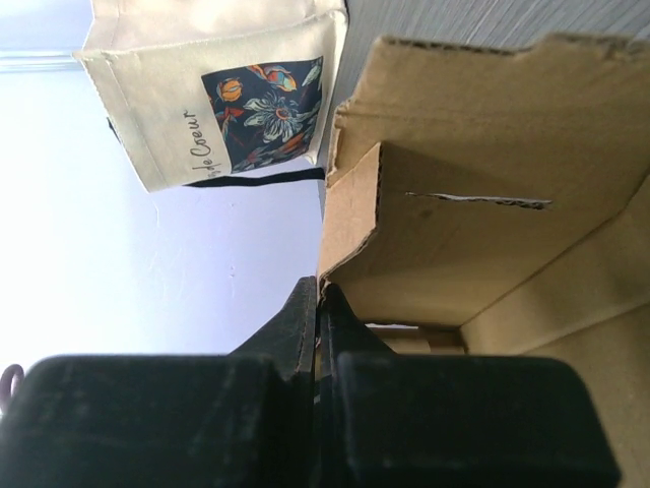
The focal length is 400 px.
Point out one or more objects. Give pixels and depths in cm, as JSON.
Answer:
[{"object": "cream tote bag", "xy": [203, 92], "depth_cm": 42.4}]

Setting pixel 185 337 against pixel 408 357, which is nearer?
pixel 408 357

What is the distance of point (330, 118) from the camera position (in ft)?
1.651

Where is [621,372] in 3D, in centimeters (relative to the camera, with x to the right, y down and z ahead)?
(8.1, 3.5, 10.8)

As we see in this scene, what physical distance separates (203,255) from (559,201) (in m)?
0.666

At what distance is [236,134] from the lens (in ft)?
1.510

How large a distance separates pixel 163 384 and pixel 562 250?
0.430 feet

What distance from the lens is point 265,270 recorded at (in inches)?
28.26

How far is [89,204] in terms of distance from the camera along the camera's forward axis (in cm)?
69.9

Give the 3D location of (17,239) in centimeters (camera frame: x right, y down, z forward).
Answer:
(-53.1, -0.7, 67.7)

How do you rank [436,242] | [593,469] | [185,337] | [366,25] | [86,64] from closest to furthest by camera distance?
1. [593,469]
2. [436,242]
3. [366,25]
4. [86,64]
5. [185,337]

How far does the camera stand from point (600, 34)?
0.350 ft

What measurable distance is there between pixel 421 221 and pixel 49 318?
0.750m

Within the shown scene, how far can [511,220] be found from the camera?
0.116 m

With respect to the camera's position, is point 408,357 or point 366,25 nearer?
point 408,357

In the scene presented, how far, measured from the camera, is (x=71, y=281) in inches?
26.69

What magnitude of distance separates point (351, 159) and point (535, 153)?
0.043 meters

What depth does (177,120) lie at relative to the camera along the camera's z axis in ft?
1.397
